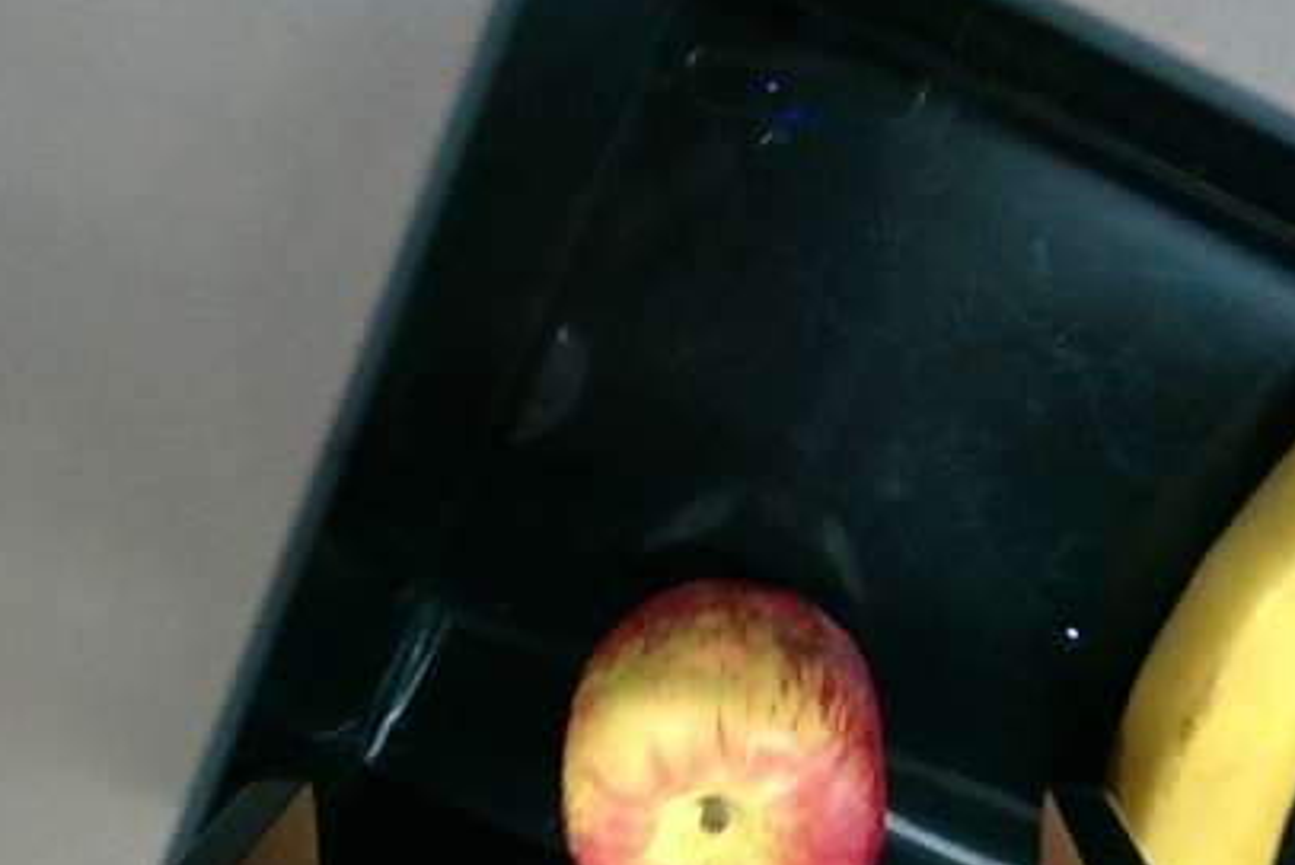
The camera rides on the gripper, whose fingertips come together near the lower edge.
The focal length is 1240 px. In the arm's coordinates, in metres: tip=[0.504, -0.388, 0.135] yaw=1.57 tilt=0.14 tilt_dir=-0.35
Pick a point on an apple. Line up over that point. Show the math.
Apple: at (722, 748)
Where the gripper would land: (742, 516)
Error right in the image ≈ 0.000 m
Error up in the image ≈ -0.026 m
Image right, in the arm's axes = (cos(yaw), sin(yaw)) = (cos(1.57), sin(1.57)) = (0.001, 1.000)
Image up, in the arm's axes = (-sin(yaw), cos(yaw)) = (-1.000, 0.001)
Move = error right * image right + error up * image up = 0.000 * (0.001, 1.000) + (-0.026) * (-1.000, 0.001) = (0.026, 0.000) m
New position = tip + move = (0.504, -0.388) + (0.026, 0.000) = (0.530, -0.388) m
Distance to move = sqrt(0.026^2 + 0.000^2) = 0.026 m
Lined up before the move (within 0.02 m)? 0.026 >= 0.02, so no
